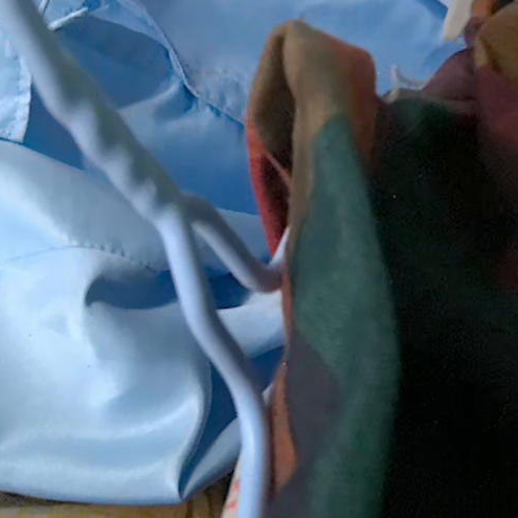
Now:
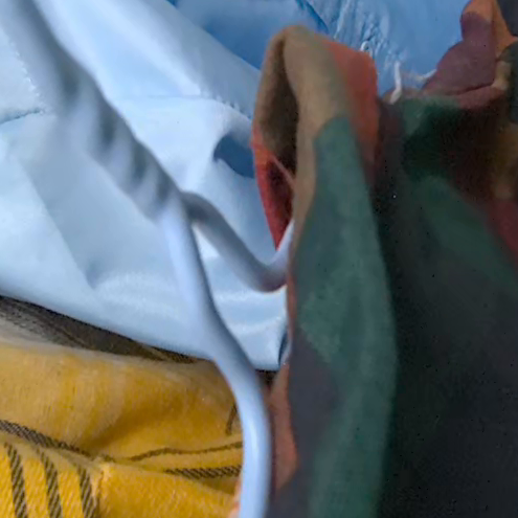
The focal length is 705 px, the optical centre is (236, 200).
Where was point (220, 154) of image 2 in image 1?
[94, 296]
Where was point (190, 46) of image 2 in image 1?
[62, 198]
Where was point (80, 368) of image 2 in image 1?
out of view
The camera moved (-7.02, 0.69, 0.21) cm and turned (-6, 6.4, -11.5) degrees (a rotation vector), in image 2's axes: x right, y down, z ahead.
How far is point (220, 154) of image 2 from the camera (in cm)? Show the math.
Same point in image 1: (94, 296)
Lens distortion: small, but non-square pixels can throw off triangulation
Depth ≈ 23.0 cm
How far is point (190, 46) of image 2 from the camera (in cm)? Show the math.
Same point in image 1: (62, 198)
Lens distortion: small, but non-square pixels can throw off triangulation
Depth ≈ 24.4 cm
